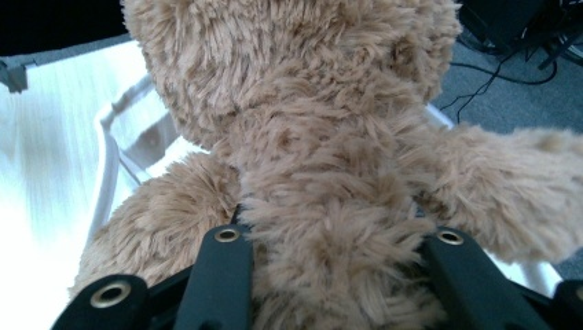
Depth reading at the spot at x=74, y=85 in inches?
16.8
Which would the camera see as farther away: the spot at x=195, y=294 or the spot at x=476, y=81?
spot at x=476, y=81
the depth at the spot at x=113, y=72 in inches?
17.3
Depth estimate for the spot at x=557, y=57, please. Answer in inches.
55.0
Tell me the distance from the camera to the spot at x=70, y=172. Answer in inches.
14.5
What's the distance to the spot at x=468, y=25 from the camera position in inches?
56.2
